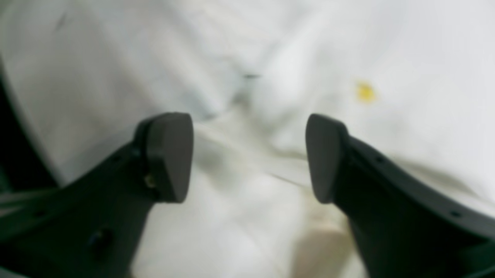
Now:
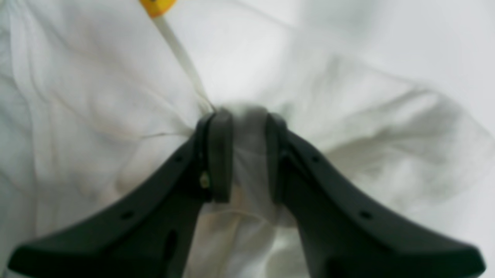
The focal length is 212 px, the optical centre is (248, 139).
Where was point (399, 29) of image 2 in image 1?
[494, 179]
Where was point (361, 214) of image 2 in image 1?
on the gripper
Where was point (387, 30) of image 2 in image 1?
[485, 177]
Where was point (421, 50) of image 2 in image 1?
out of view
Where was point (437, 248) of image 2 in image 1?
on the gripper
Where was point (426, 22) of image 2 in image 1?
out of view
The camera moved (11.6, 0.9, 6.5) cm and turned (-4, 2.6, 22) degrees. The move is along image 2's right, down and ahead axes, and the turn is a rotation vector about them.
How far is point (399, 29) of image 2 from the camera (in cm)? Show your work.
In image 1: (494, 179)
Lens distortion: too large to triangulate
Depth ≈ 13.4 cm
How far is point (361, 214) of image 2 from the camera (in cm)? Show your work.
In image 1: it moves with the camera, so can't triangulate
Depth ≈ 5.7 cm
